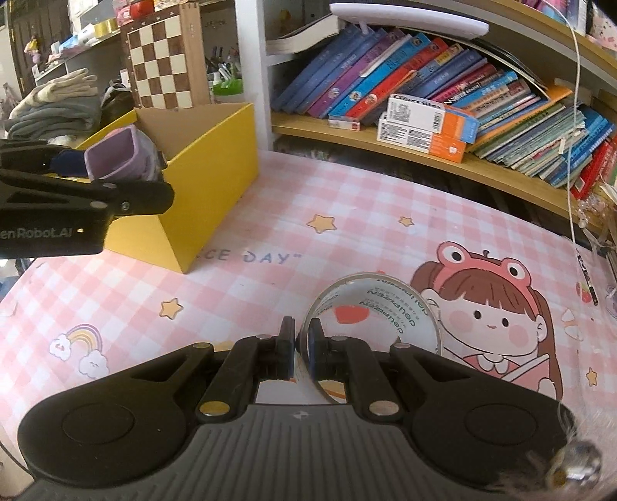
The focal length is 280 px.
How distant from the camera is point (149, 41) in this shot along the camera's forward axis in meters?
0.31

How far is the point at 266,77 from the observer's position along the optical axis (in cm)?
40.8

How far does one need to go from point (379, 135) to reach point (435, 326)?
0.38m

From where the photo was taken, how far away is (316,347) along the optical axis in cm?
9.4

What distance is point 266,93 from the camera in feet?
1.41

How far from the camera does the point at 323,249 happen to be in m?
0.32

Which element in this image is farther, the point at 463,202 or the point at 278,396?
the point at 463,202

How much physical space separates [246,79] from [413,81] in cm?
27.8

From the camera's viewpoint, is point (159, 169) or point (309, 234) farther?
point (309, 234)

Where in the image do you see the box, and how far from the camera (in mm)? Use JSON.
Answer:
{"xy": [216, 162], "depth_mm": 314}

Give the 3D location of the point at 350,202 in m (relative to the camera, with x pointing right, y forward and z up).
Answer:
(0.072, 0.383, 0.073)

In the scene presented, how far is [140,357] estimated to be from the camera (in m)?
0.23

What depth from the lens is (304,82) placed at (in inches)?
18.39

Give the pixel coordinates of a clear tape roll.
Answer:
[370,323]

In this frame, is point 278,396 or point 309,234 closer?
point 278,396

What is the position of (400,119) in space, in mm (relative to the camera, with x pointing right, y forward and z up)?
(159, 392, 213)

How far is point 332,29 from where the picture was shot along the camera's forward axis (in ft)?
1.12

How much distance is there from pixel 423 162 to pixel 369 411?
17.51 inches

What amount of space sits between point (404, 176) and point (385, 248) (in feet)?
0.95
